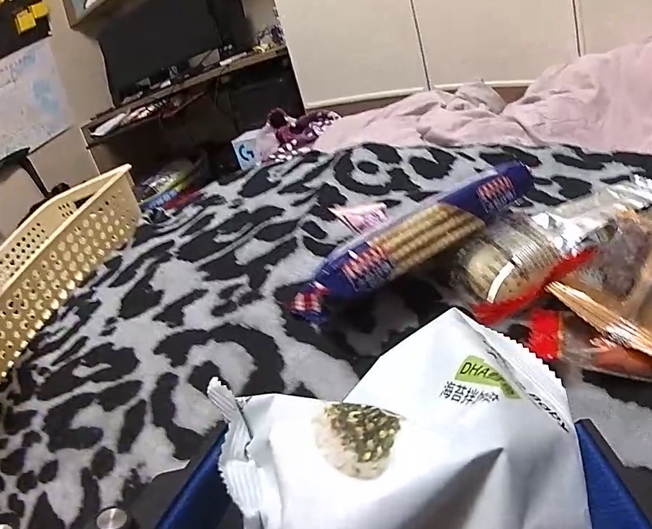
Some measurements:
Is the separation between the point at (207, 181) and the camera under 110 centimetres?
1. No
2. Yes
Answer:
1.
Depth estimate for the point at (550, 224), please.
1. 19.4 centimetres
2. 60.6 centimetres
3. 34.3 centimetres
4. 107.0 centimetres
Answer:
1.
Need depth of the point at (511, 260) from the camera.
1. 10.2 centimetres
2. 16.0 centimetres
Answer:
2.
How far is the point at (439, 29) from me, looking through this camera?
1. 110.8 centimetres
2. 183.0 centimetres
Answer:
1.
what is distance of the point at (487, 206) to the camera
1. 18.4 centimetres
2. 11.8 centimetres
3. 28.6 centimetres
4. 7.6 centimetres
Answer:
1.
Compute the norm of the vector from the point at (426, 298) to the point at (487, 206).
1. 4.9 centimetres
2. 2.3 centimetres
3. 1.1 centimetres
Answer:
1.
